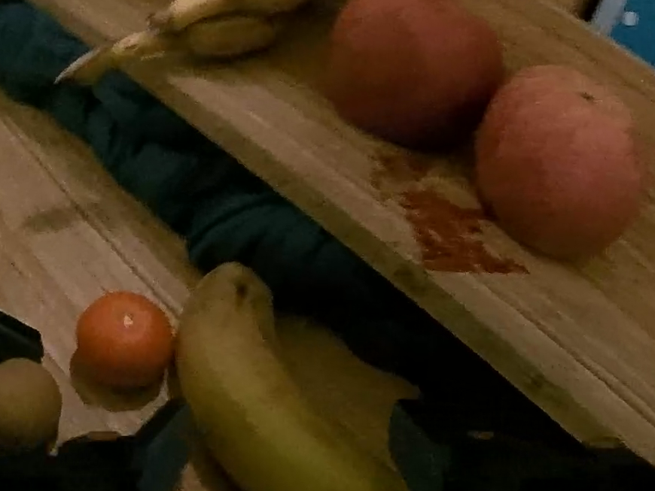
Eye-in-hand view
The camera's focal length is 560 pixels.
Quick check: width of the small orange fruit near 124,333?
about 3.2 cm
